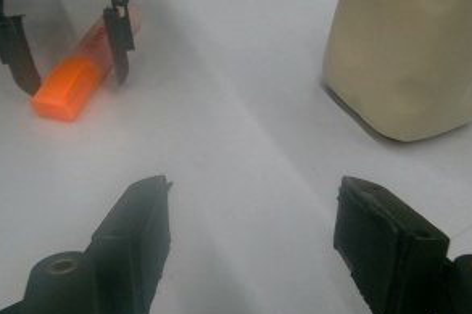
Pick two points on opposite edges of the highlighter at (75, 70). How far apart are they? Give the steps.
Physical span ~ 2.4 cm
Endpoints: (63, 61), (96, 86)
Span in pixels = sqrt((96 - 63)**2 + (86 - 61)**2) = 41 px
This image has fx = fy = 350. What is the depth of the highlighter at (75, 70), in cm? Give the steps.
Distance = focal length * physical span / span in pixels = 350 * 2.4 / 41 = 20.5 cm
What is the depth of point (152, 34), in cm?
25.6
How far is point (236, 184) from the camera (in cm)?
17.4
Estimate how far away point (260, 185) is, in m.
0.17
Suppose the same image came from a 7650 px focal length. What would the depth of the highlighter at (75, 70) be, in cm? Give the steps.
Distance = focal length * physical span / span in pixels = 7650 * 2.4 / 41 = 447.8 cm
